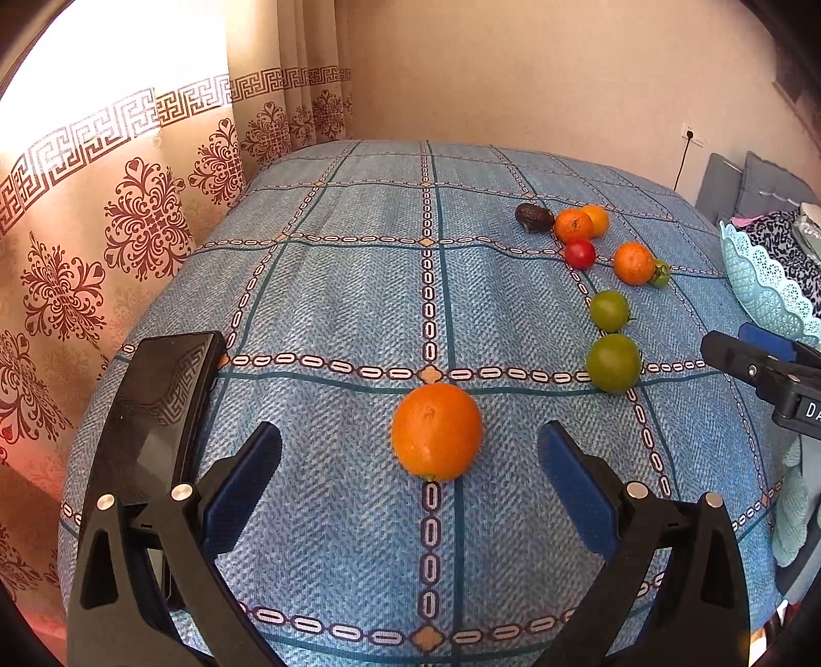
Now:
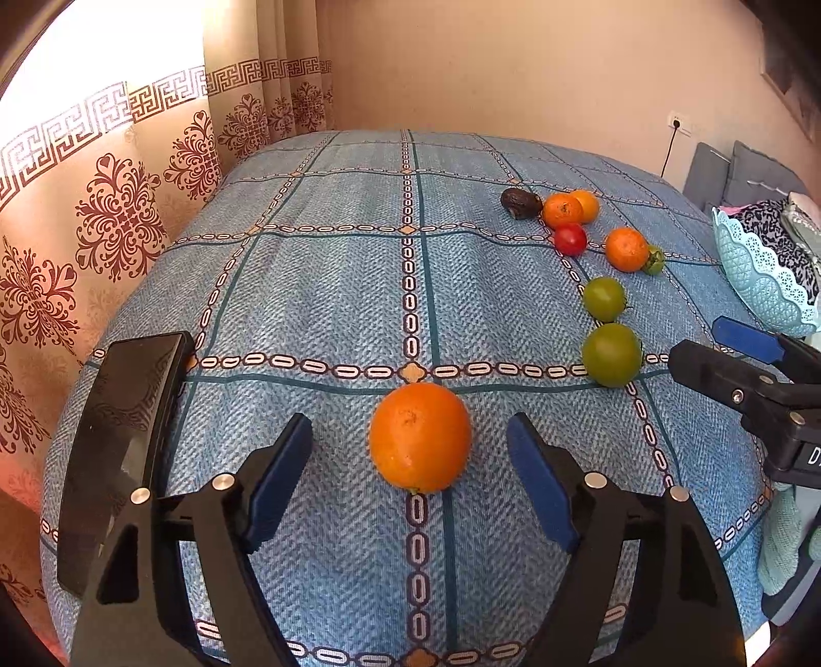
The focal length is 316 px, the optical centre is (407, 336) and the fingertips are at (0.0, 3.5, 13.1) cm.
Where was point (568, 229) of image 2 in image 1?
[578, 243]
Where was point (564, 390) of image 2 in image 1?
[568, 394]
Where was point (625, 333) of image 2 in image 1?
[627, 344]
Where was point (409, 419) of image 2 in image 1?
[428, 414]
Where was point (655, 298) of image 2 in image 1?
[659, 310]
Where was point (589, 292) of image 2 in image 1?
[596, 304]
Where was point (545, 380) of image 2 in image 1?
[551, 385]
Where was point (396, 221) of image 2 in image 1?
[416, 234]
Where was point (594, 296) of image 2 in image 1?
[600, 308]
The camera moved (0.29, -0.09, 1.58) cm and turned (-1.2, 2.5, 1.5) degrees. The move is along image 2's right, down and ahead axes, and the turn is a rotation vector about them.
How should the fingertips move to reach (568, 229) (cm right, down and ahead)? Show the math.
Same point in image 1: (578, 243)
Lens distortion: too large to triangulate
Depth ≈ 21.8 cm
Right of the camera ≈ 12.8 cm
Down from the camera ≈ -8.6 cm
From the fingertips = (right, down, depth) − fingertips = (12.8, -8.6, 21.8) − (0.0, 3.5, 13.1) = (12.8, -12.1, 8.7) cm
Between the fingers? no
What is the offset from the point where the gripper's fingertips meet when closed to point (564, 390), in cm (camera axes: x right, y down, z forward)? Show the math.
Same point in image 1: (568, 394)
Lens distortion: too large to triangulate
Depth ≈ 14.7 cm
Right of the camera ≈ 8.1 cm
Down from the camera ≈ 2.8 cm
From the fingertips = (right, down, depth) − fingertips = (8.1, 2.8, 14.7) − (0.0, 3.5, 13.1) = (8.1, -0.7, 1.6) cm
Between the fingers? no
